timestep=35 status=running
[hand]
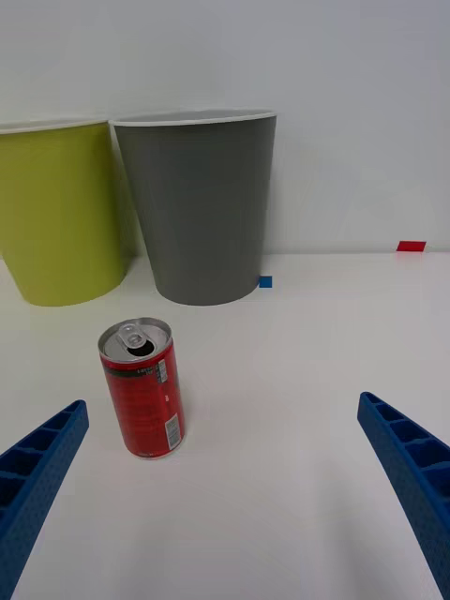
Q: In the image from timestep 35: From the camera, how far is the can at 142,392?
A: The can at 142,392 sits about 0.254 meters away.
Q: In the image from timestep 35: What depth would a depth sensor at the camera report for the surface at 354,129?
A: The camera is 0.535 meters from the surface at 354,129.
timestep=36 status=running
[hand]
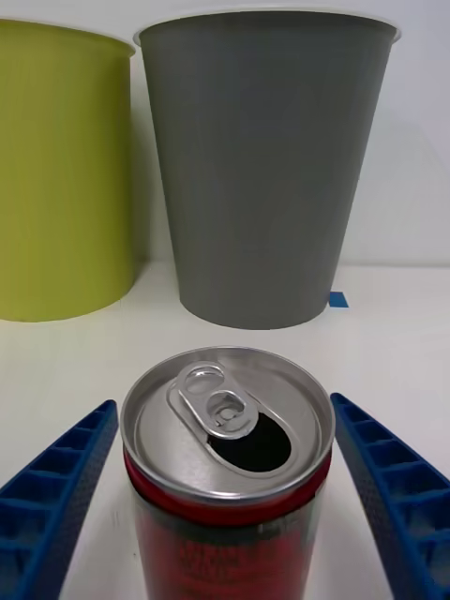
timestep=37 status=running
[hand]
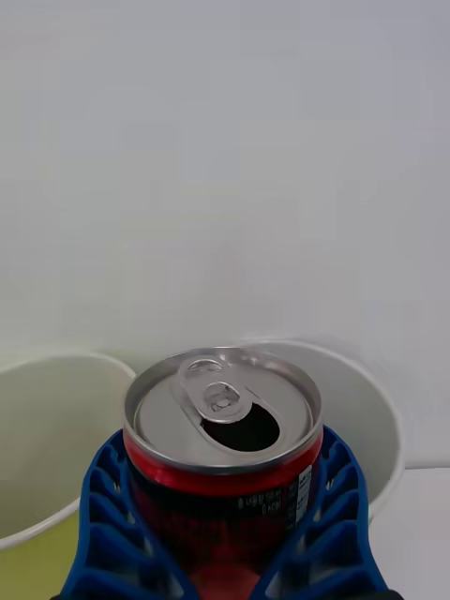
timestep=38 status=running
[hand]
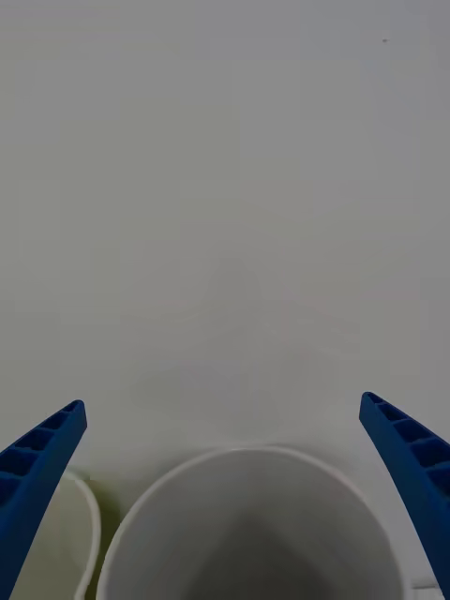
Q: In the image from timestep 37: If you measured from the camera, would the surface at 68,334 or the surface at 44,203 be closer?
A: The closer one is the surface at 44,203.
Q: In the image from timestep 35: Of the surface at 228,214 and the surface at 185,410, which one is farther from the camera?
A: The surface at 228,214.
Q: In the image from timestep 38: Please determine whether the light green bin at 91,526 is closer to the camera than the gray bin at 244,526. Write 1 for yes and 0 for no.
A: 1
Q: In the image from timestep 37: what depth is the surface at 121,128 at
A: The camera is 0.299 meters from the surface at 121,128.
